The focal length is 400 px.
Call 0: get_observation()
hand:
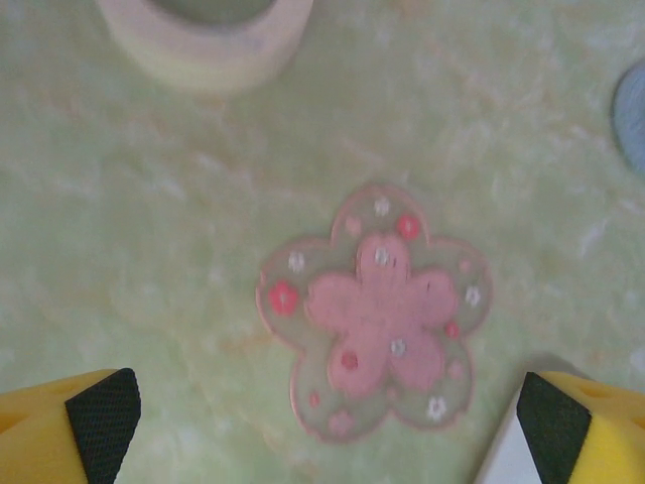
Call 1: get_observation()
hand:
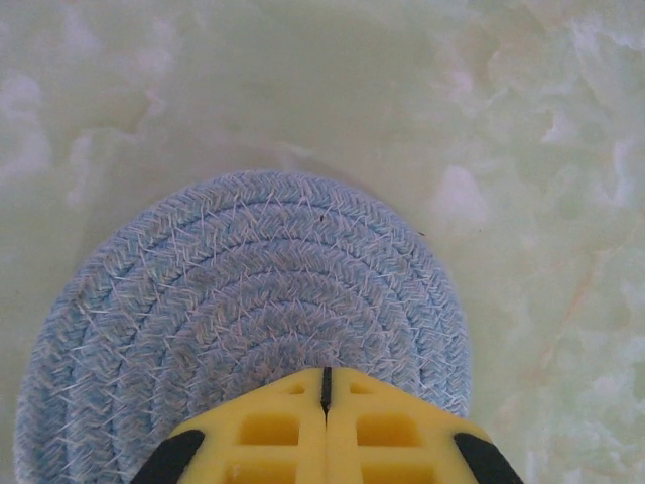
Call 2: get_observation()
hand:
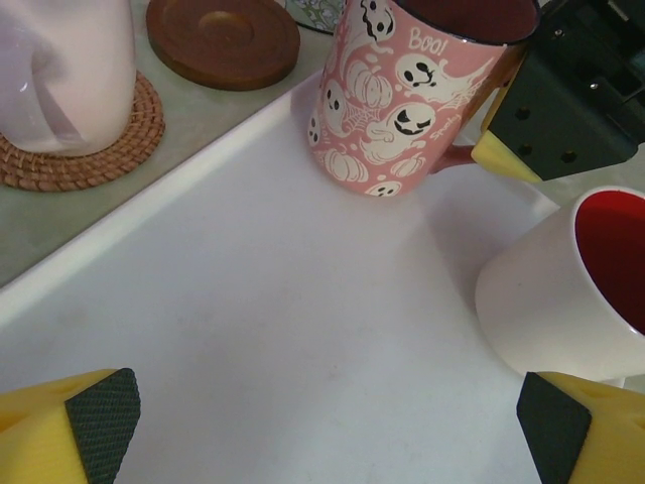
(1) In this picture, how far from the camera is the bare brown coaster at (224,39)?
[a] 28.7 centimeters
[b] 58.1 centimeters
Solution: a
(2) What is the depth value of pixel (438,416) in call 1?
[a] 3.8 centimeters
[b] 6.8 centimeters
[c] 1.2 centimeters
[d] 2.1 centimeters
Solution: b
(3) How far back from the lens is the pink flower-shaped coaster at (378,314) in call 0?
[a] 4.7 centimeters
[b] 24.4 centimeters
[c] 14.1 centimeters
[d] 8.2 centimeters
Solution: b
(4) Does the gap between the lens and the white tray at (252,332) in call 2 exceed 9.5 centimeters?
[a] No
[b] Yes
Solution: b
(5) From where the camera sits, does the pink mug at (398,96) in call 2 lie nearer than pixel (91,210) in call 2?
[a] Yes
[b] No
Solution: a
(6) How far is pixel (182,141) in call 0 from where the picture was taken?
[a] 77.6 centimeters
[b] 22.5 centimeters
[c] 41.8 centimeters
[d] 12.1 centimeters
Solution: b
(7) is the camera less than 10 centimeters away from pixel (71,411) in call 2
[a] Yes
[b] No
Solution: a
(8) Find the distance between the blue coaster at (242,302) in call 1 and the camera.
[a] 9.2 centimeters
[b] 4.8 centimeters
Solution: a
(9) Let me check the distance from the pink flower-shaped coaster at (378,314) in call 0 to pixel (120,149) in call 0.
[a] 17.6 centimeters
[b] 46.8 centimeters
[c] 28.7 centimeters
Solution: a
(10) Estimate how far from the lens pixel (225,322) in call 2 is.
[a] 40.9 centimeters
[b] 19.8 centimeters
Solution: b
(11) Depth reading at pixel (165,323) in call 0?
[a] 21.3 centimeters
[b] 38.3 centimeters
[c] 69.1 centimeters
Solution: a
